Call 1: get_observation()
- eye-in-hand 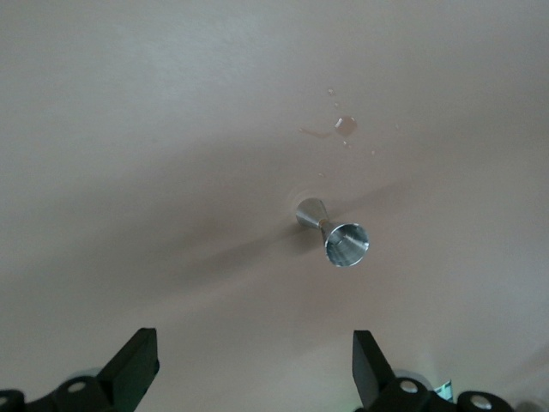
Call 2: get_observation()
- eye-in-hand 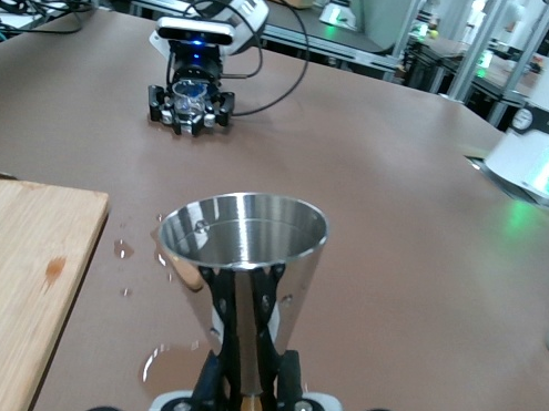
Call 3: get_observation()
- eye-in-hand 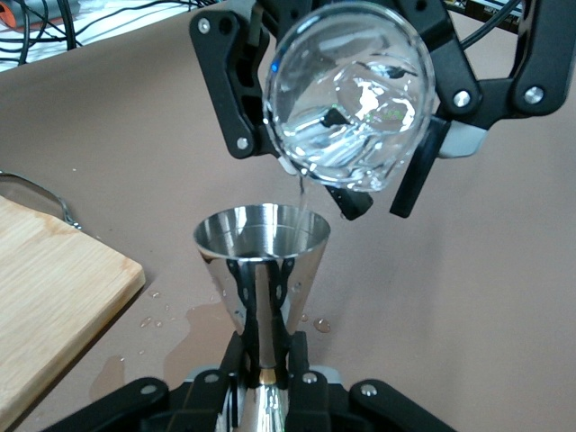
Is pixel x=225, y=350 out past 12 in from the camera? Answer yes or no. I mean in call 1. yes
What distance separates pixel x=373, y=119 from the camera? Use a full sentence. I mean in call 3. Pixel x=373, y=119 has a depth from the camera of 4.9 in.
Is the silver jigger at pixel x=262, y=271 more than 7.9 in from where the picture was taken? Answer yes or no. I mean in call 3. no
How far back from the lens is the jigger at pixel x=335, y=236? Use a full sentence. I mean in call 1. The range from the camera to the jigger at pixel x=335, y=236 is 14.1 in.
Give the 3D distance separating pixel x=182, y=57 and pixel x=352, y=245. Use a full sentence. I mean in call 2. In the real scene, pixel x=182, y=57 and pixel x=352, y=245 are separated by 15.1 in, point to point.
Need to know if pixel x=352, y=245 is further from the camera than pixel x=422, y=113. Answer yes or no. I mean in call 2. no
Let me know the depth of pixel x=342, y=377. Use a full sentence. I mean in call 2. The z-distance from the camera to pixel x=342, y=377 is 12.9 in.
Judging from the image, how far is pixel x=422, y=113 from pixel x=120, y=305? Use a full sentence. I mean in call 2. The straight-line distance between pixel x=422, y=113 and pixel x=120, y=305 is 41.1 in.
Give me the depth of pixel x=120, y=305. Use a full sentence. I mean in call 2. Along the camera's viewing axis, pixel x=120, y=305 is 13.1 in out.
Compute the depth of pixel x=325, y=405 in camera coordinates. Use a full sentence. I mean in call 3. In camera coordinates, pixel x=325, y=405 has a depth of 3.9 in.
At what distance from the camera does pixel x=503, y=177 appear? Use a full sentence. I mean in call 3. As far as I can tell, pixel x=503, y=177 is 16.6 in from the camera.
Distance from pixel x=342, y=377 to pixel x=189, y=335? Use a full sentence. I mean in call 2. As the crow flies, pixel x=189, y=335 to pixel x=342, y=377 is 4.8 in.
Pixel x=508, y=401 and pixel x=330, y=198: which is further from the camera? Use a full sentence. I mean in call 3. In terms of distance to the camera, between pixel x=508, y=401 and pixel x=330, y=198 the larger belongs to pixel x=330, y=198.
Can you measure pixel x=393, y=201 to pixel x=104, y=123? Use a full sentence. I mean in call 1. The vector from pixel x=393, y=201 to pixel x=104, y=123 has a length of 14.8 in.
